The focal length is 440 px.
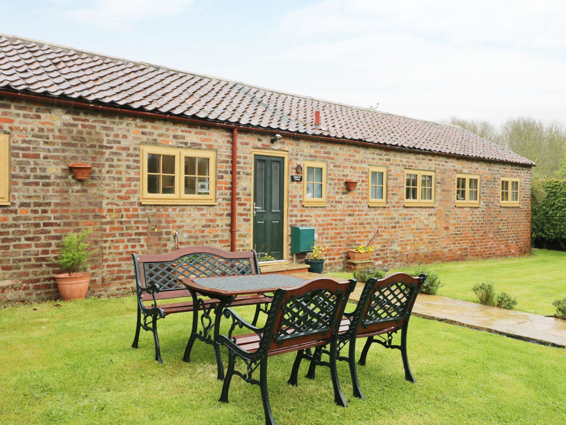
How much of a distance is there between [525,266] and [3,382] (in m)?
14.1

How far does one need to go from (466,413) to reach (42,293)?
630 centimetres

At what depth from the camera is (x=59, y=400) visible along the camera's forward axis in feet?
11.6

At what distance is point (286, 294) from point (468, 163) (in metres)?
13.5

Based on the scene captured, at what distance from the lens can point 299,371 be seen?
4.34 meters

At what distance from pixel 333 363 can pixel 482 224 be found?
44.7 ft

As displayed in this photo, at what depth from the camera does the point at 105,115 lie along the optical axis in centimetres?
761

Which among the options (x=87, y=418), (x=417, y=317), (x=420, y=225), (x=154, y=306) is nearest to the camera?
(x=87, y=418)

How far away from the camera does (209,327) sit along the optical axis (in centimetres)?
424

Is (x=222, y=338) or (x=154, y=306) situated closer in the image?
(x=222, y=338)

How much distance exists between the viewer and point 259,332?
3301mm

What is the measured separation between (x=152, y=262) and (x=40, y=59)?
18.9 ft

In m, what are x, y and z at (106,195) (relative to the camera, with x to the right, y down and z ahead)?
(-3.03, -0.30, 7.66)

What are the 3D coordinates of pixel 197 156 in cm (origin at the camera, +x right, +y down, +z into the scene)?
(-166, -109, 866)

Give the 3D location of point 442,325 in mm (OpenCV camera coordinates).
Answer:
(2143, 1520, 5996)

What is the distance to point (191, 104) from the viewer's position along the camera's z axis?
9016 millimetres

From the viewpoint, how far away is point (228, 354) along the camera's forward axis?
3.48 m

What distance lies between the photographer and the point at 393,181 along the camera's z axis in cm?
1256

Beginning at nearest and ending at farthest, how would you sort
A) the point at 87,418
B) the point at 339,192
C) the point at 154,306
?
the point at 87,418 → the point at 154,306 → the point at 339,192

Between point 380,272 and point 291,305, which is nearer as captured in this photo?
point 291,305

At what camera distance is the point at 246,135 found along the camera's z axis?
9.36 metres

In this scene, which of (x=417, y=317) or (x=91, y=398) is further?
(x=417, y=317)

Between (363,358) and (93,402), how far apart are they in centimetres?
251
